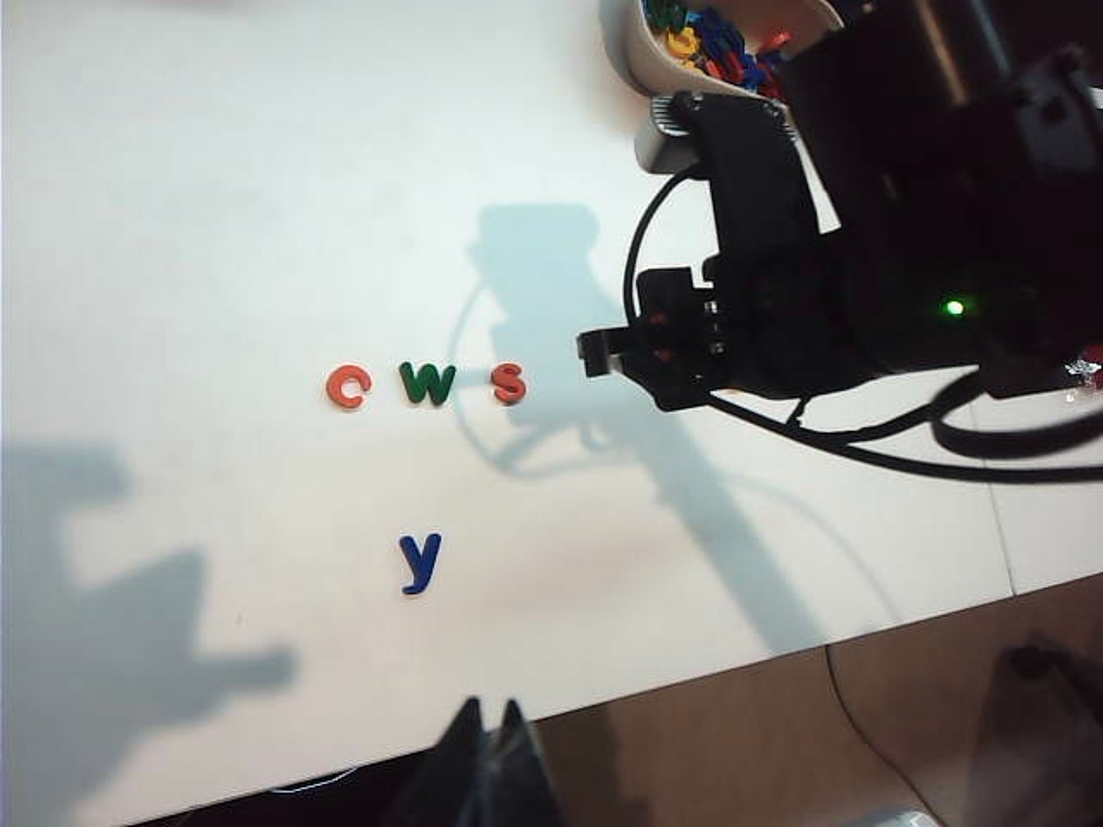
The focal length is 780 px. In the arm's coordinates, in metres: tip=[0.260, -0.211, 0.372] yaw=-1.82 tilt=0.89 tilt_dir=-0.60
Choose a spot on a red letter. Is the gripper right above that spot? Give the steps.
Red letter: at (510, 388)
Spot straight below the gripper: (272, 675)
Offset right in the image: about 0.116 m
Offset up in the image: about 0.170 m
Image right, in the arm's axes = (cos(yaw), sin(yaw)) = (cos(-1.82), sin(-1.82)) = (-0.247, -0.969)
Image up, in the arm's axes = (-sin(yaw), cos(yaw)) = (0.969, -0.247)
Move = offset right * image right + offset up * image up = 0.116 * (-0.247, -0.969) + 0.170 * (0.969, -0.247) = (0.136, -0.154) m
Target = tip + move = (0.260, -0.211) + (0.136, -0.154) = (0.396, -0.365) m
Distance to move = sqrt(0.136^2 + (-0.154)^2) = 0.205 m
Lined up (within 0.02 m)? 0.205 >= 0.02, so no
